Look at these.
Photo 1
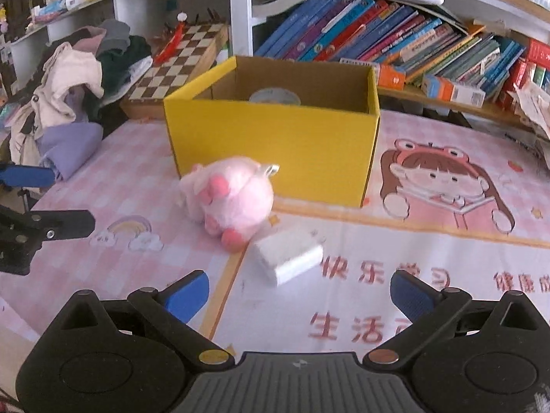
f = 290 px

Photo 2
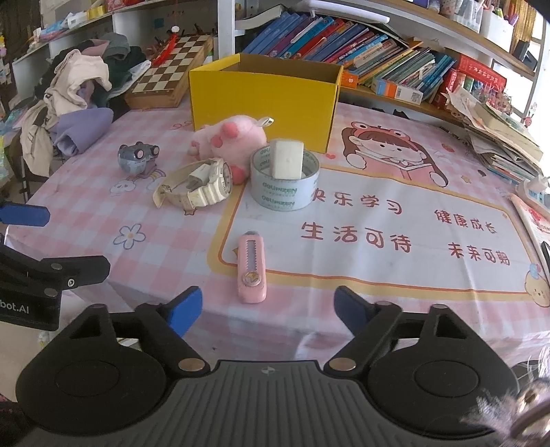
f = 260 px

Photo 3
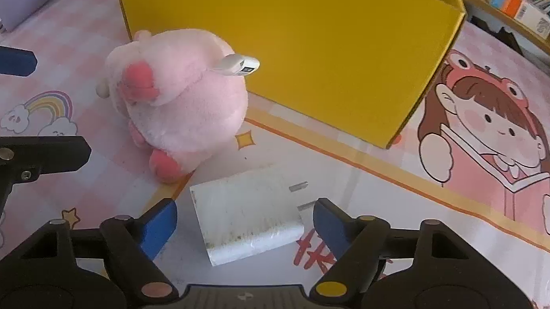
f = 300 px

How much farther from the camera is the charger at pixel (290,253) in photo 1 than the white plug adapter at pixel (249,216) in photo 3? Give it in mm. 112 mm
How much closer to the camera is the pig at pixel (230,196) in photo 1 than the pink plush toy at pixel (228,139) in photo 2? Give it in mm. 43 mm
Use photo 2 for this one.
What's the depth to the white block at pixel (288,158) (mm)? Roughly 253 mm
